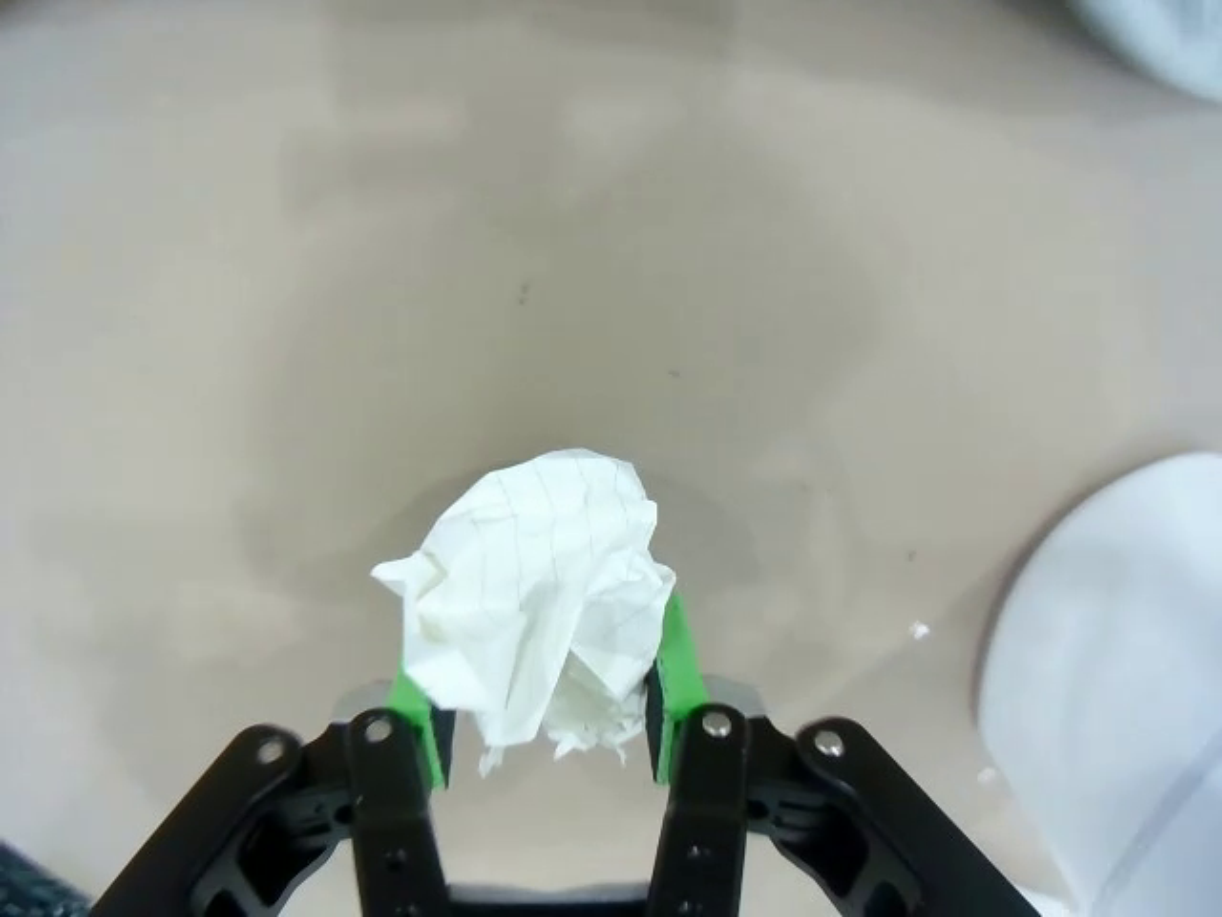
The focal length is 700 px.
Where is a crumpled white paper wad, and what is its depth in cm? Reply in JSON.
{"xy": [539, 612], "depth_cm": 11.5}
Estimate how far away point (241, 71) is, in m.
0.108
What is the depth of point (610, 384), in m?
0.148
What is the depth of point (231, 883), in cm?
7.2
